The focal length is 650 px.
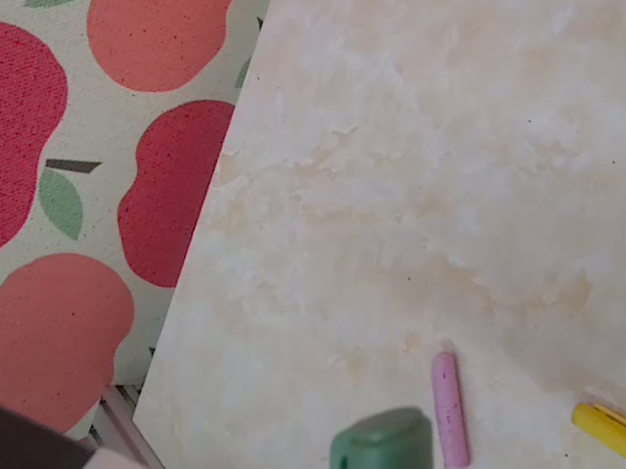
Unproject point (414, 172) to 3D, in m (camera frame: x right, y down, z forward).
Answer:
(0.069, -0.040, 0.419)

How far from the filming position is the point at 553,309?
33.0 cm

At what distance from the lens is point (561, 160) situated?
0.339 meters

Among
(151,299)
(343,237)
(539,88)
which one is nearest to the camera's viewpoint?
(539,88)

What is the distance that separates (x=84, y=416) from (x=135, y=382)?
0.180 feet

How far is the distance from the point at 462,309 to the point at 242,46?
1.273 ft

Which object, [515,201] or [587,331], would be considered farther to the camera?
[515,201]

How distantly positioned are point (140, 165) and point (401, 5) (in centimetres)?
30.3

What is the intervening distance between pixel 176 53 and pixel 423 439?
571 millimetres

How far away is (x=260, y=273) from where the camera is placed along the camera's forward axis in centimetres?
52.8

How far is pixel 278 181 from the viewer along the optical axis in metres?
0.529

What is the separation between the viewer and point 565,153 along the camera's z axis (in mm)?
336

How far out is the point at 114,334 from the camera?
0.679 metres

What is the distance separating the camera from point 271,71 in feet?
1.845

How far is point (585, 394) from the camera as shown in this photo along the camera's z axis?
0.313 meters

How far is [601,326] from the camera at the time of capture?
0.310 metres

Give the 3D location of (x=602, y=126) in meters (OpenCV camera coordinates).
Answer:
(0.155, -0.054, 0.323)

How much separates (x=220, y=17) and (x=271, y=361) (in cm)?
32.1

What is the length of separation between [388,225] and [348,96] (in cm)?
10.8

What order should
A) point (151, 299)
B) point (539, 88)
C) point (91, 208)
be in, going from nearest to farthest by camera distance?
point (539, 88) → point (91, 208) → point (151, 299)

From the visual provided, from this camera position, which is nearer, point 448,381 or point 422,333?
point 448,381

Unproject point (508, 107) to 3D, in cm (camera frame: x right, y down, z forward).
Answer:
(11.8, -7.2, 36.9)
